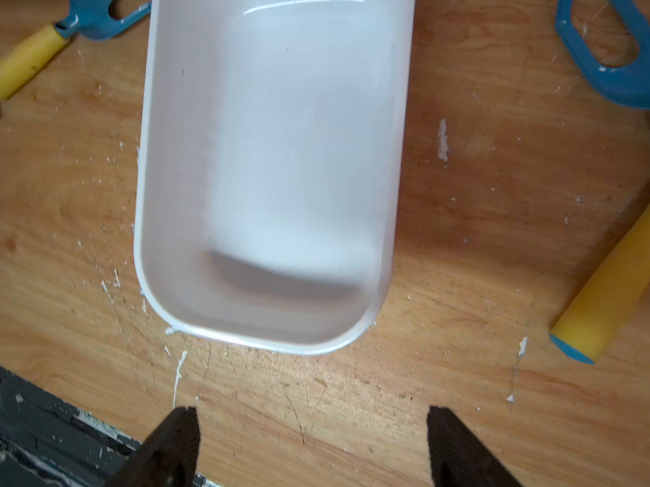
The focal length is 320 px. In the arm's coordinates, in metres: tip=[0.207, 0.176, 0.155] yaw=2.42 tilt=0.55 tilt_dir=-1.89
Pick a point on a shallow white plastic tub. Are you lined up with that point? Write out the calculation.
Shallow white plastic tub: at (279, 63)
Going straight down, the gripper lands at: (365, 327)
Error right in the picture ≈ -0.068 m
Error up in the picture ≈ 0.193 m
Picture right, in the arm's axes = (cos(yaw), sin(yaw)) = (cos(2.42), sin(2.42)) = (-0.751, 0.661)
Picture up, in the arm's axes = (-sin(yaw), cos(yaw)) = (-0.661, -0.751)
Move = error right * picture right + error up * picture up = -0.068 * (-0.751, 0.661) + 0.193 * (-0.661, -0.751) = (-0.077, -0.190) m
Target = tip + move = (0.207, 0.176) + (-0.077, -0.190) = (0.130, -0.014) m
Distance to move = sqrt((-0.077)^2 + (-0.190)^2) = 0.205 m
Lined up (within 0.02 m)? 0.205 >= 0.02, so no
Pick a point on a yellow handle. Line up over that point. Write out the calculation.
Yellow handle: at (602, 308)
Going straight down, the gripper lands at: (365, 327)
Error right in the picture ≈ 0.140 m
Error up in the picture ≈ 0.022 m
Picture right, in the arm's axes = (cos(yaw), sin(yaw)) = (cos(2.42), sin(2.42)) = (-0.751, 0.661)
Picture up, in the arm's axes = (-sin(yaw), cos(yaw)) = (-0.661, -0.751)
Move = error right * picture right + error up * picture up = 0.140 * (-0.751, 0.661) + 0.022 * (-0.661, -0.751) = (-0.120, 0.076) m
Target = tip + move = (0.207, 0.176) + (-0.120, 0.076) = (0.087, 0.252) m
Distance to move = sqrt((-0.120)^2 + 0.076^2) = 0.142 m
Lined up to begin with (within 0.02 m)? 0.142 >= 0.02, so no
